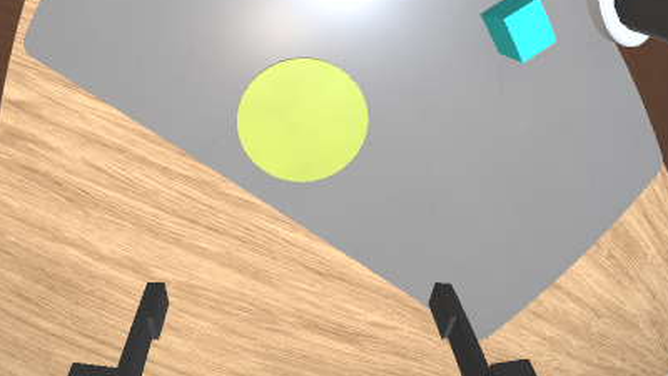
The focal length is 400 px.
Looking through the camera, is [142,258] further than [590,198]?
No

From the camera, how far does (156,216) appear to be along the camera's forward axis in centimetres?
31.8

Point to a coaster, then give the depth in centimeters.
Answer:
(303, 119), 29.4 centimeters

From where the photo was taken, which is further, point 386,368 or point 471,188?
point 386,368

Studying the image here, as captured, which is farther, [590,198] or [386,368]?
[386,368]

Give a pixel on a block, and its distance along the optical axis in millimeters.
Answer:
(518, 27), 248 millimeters

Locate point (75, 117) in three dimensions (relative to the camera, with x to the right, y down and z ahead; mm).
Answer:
(-201, -60, 265)

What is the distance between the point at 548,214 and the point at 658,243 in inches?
10.15

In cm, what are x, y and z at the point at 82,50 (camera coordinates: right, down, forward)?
(-18.1, -10.7, 24.2)

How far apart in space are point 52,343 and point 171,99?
362 mm

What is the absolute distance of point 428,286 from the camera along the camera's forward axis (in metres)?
0.400

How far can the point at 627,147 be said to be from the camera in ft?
1.163

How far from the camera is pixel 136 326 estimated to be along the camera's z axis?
0.102 m

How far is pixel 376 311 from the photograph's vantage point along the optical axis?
1.341 feet

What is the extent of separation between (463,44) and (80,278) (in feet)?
1.356

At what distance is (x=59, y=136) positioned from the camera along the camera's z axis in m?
0.269

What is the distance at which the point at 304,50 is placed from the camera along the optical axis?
27.3 centimetres

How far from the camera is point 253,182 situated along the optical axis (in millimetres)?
317

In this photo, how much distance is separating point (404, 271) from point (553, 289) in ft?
0.721
